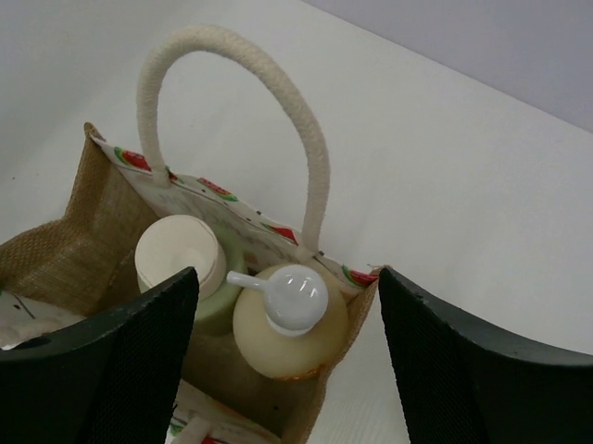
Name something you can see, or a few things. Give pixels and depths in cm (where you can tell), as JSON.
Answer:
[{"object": "white pump", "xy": [292, 319], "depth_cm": 16.4}, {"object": "white cap", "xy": [181, 264]}]

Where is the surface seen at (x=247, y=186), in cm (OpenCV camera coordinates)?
(-5.3, -4.2, 39.5)

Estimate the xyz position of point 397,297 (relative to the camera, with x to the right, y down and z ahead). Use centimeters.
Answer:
(3.5, 2.5, 12.7)

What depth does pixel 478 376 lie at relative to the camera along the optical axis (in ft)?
0.237

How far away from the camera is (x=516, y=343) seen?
0.078m

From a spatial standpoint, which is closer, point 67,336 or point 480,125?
point 67,336

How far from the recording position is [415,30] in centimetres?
45.4

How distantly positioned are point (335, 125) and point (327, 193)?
11.15 inches

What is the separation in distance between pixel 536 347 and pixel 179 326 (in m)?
0.102

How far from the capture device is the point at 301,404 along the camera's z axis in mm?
314

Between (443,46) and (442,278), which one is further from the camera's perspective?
(443,46)

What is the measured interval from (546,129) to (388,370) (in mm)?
355

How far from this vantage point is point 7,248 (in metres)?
0.202

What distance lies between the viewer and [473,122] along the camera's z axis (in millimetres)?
442

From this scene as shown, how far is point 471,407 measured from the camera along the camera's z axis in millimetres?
75

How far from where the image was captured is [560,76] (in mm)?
409

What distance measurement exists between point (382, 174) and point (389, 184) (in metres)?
0.015

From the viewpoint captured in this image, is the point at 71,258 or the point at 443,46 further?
the point at 443,46
